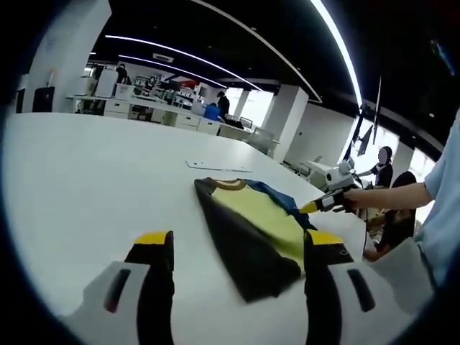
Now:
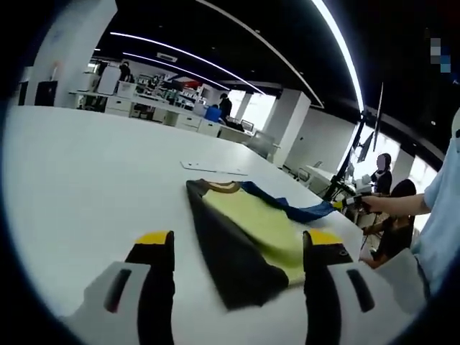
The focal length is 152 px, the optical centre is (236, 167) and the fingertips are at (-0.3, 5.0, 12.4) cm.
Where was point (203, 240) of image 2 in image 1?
[216, 236]
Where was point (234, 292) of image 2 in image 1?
[248, 288]
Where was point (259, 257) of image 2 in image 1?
[272, 250]
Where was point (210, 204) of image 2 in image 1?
[219, 201]
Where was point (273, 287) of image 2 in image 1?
[285, 279]
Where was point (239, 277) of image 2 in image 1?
[254, 270]
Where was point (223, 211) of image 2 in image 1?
[232, 208]
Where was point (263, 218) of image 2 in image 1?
[271, 213]
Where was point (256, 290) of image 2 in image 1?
[270, 282]
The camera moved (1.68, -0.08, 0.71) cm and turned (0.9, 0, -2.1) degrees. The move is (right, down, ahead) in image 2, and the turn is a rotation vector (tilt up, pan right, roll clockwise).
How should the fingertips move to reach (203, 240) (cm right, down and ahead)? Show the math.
In image 1: (216, 236)
Lens distortion: too large to triangulate
Depth ~ 23.3 cm
Right of the camera ~ -5.6 cm
Down from the camera ~ 12.4 cm
Offset = (right, down, depth) - fingertips = (-5.6, 12.4, 23.3) - (-0.3, 5.0, 12.4) = (-5.3, 7.4, 10.9) cm
Is that point where the fingertips would close? no
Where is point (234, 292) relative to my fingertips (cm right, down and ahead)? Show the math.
In image 1: (248, 288)
Lens distortion: too large to triangulate
Depth ~ 16.1 cm
Right of the camera ~ -0.3 cm
Down from the camera ~ 17.8 cm
Offset = (right, down, depth) - fingertips = (-0.3, 17.8, 16.1) - (-0.3, 5.0, 12.4) = (0.0, 12.8, 3.7) cm
Is that point where the fingertips would close? no
